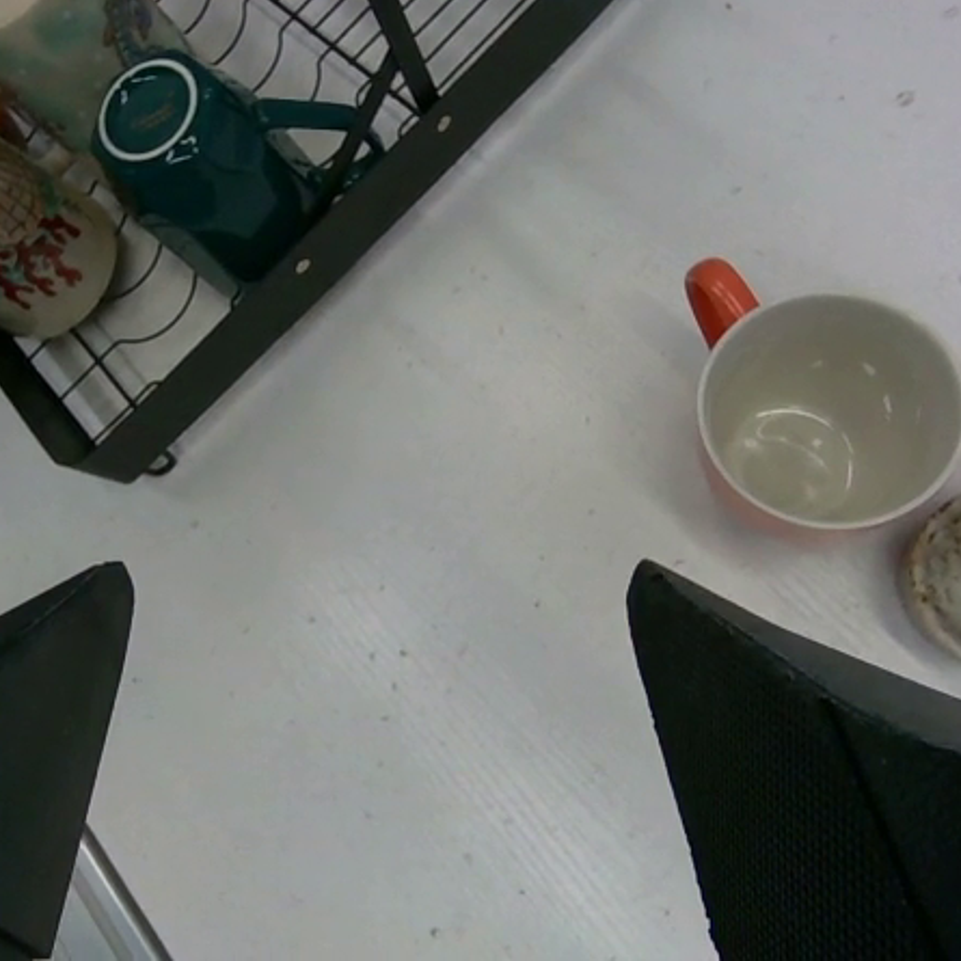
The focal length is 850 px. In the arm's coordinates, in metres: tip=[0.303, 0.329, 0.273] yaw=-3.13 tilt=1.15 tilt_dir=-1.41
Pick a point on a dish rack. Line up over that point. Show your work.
Dish rack: at (478, 16)
Going straight down, the gripper lands at: (556, 627)
Error right in the image: about -0.025 m
Error up in the image: about 0.328 m
Image right, in the arm's axes = (cos(yaw), sin(yaw)) = (cos(-3.13), sin(-3.13)) = (-1.000, -0.012)
Image up, in the arm's axes = (-sin(yaw), cos(yaw)) = (0.012, -1.000)
Move = error right * image right + error up * image up = -0.025 * (-1.000, -0.012) + 0.328 * (0.012, -1.000) = (0.029, -0.328) m
New position = tip + move = (0.303, 0.329) + (0.029, -0.328) = (0.332, 0.001) m
Distance to move = sqrt(0.029^2 + (-0.328)^2) = 0.329 m
Lined up to begin with (within 0.02 m)? 0.329 >= 0.02, so no
